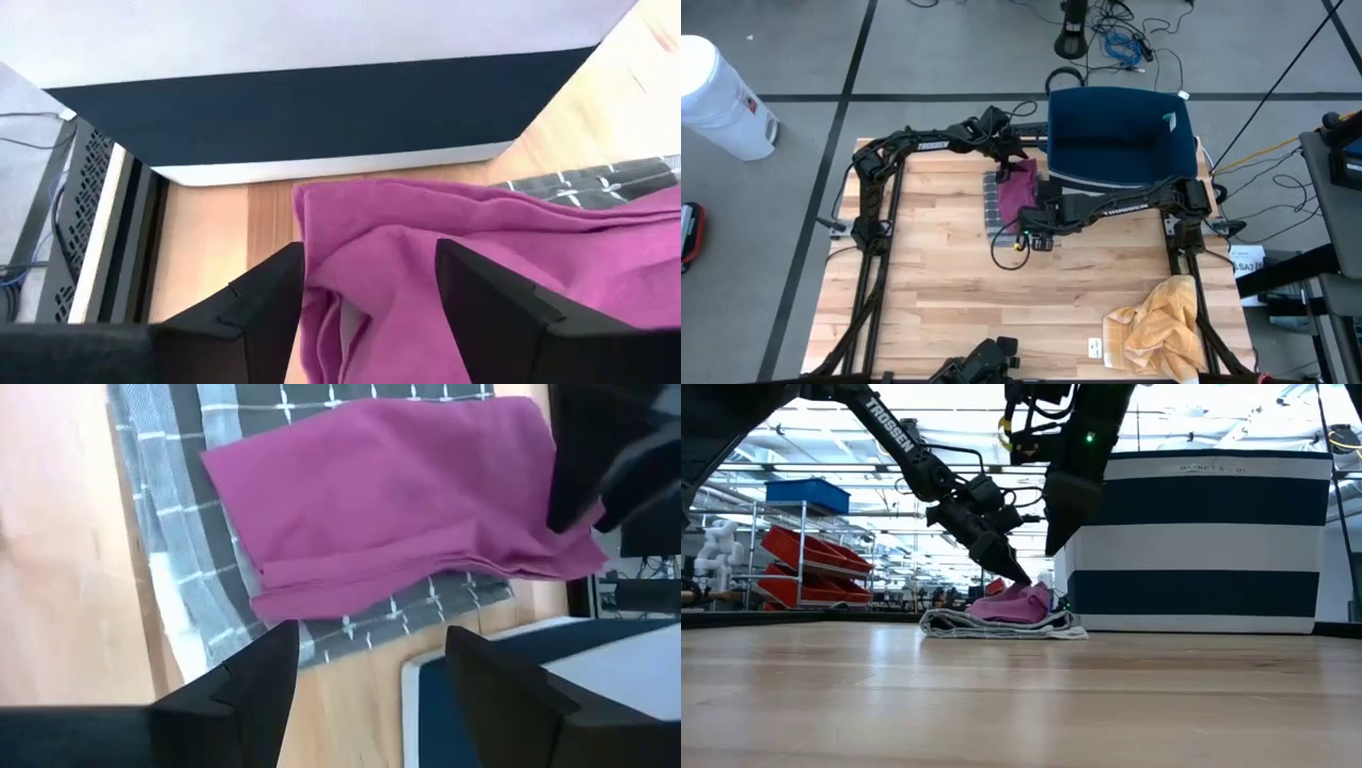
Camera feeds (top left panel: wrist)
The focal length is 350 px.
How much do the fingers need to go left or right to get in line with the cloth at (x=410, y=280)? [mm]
21 millimeters to the right
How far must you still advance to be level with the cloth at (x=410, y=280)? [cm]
4.1 centimeters
